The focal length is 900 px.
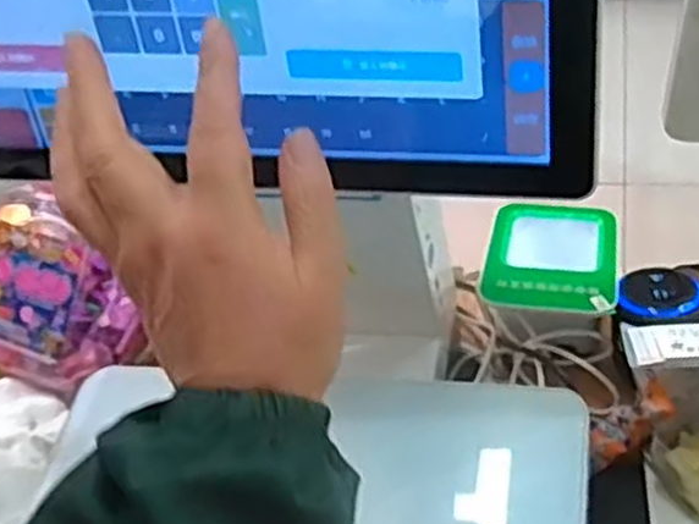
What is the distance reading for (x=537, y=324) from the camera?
72.3 cm

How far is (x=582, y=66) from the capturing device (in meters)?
0.366

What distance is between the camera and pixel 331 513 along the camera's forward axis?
1.175ft

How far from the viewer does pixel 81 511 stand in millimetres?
356

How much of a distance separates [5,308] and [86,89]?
435 mm

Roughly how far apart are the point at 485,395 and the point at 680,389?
5.91 inches

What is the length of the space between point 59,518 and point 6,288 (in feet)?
1.409

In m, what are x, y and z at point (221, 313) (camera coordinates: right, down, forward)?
(-0.045, 0.018, 0.356)

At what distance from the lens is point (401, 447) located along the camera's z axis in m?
0.646

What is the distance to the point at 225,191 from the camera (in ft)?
1.153

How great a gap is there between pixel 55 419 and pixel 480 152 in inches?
18.16

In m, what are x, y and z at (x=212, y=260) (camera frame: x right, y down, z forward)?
(-0.049, -0.001, 0.351)

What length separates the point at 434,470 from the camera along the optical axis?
2.118 ft

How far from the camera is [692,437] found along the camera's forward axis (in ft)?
2.030

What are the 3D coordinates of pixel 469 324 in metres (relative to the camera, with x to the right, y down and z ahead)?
(0.105, 0.053, 0.772)

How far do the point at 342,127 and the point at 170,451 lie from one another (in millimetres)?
159

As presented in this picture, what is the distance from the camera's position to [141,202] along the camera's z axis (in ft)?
1.185

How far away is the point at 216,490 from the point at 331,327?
2.82 inches
